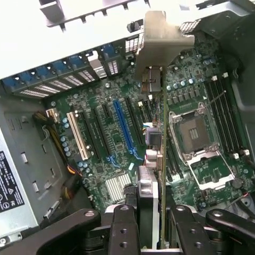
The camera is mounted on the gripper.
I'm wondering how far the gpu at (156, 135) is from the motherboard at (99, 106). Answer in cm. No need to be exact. 25 centimeters
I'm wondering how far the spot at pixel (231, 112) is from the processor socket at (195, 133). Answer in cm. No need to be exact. 7 centimeters
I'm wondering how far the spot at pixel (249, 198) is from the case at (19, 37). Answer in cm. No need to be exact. 53 centimeters
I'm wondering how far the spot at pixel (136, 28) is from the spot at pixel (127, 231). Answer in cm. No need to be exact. 20 centimeters
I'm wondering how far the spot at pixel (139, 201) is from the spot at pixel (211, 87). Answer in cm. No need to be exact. 31 centimeters
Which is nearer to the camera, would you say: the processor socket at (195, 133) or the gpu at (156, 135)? The gpu
